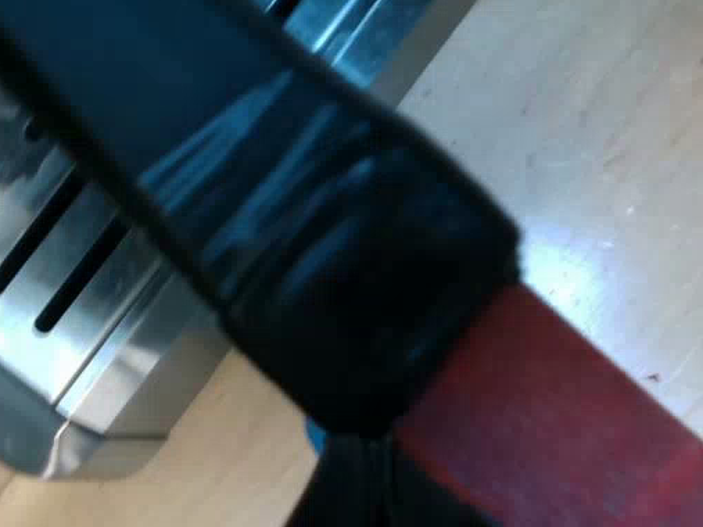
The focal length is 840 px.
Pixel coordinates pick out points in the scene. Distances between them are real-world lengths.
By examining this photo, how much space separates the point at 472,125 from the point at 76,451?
153mm

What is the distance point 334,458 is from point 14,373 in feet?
0.449

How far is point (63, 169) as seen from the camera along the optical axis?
0.212 meters

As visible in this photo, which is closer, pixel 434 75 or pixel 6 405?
pixel 6 405

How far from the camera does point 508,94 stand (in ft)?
0.889

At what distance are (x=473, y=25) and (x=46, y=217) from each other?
144 millimetres

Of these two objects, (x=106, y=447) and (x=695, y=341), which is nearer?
(x=106, y=447)

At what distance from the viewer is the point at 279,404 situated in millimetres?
267

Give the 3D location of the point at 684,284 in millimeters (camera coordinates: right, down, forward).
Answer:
(107, 7, 269)

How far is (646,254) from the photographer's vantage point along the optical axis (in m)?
0.270

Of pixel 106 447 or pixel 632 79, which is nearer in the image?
pixel 106 447

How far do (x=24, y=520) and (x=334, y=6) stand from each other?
183 millimetres

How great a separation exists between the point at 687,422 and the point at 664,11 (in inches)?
5.17

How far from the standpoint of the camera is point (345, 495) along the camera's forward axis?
0.093m

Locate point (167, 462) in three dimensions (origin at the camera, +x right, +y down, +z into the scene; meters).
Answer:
(-0.059, 0.063, 0.266)

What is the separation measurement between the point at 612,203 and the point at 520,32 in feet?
0.203

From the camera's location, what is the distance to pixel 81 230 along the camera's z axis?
0.212 m

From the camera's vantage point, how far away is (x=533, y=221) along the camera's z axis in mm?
270

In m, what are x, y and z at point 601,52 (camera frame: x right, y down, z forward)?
(0.080, -0.067, 0.272)

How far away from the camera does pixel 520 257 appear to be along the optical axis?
258mm

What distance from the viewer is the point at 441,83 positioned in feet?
0.889
